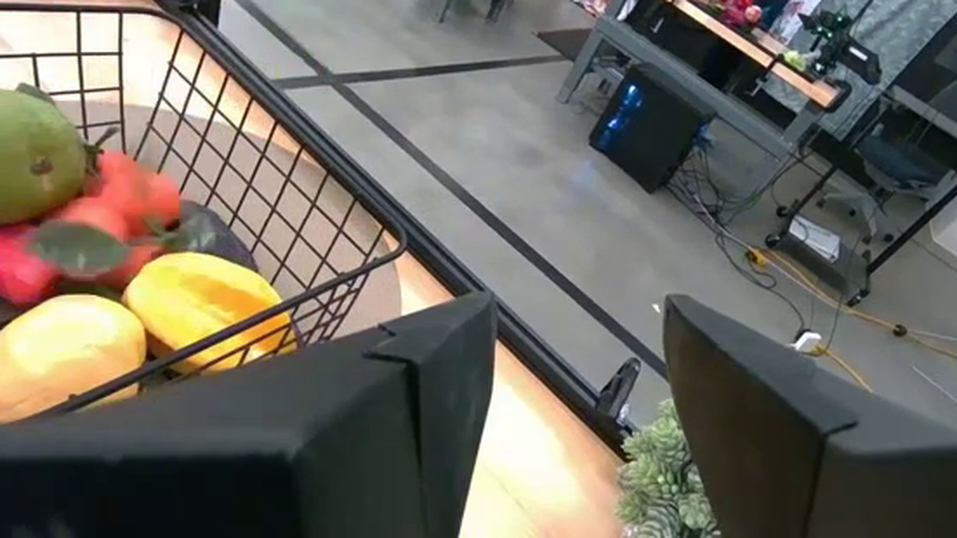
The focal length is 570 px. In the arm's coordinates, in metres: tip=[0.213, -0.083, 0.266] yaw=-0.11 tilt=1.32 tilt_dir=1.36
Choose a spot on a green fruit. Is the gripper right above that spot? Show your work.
Green fruit: pixel (26, 157)
Where the gripper would land: below the picture
Gap right in the picture ≈ -0.251 m
Gap up in the picture ≈ 0.202 m
Picture right, in the arm's axes = (cos(yaw), sin(yaw)) = (cos(-0.11), sin(-0.11)) = (0.994, -0.110)
Picture up, in the arm's axes = (-sin(yaw), cos(yaw)) = (0.110, 0.994)
Move = gap right × picture right + gap up × picture up = -0.251 × (0.994, -0.110) + 0.202 × (0.110, 0.994) = (-0.227, 0.228) m
Target = tip + move = (0.213, -0.083) + (-0.227, 0.228) = (-0.014, 0.145) m
Length of the move = √((-0.227)² + 0.228²) = 0.322 m
Lined up (within 0.02 m)? 0.322 ≥ 0.02, so no
